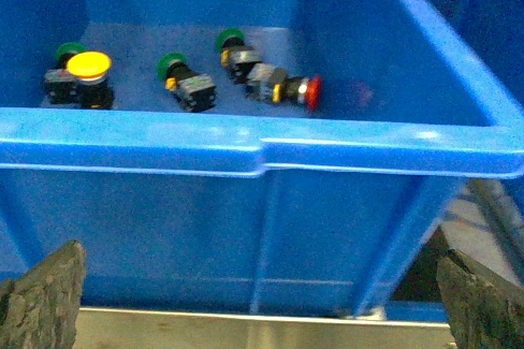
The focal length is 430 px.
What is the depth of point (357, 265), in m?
0.239
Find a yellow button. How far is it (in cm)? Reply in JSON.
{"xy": [89, 63], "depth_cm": 41.9}
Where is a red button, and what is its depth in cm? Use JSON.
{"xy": [310, 92], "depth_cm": 44.5}
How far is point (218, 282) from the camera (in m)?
0.252
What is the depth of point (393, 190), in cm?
19.4
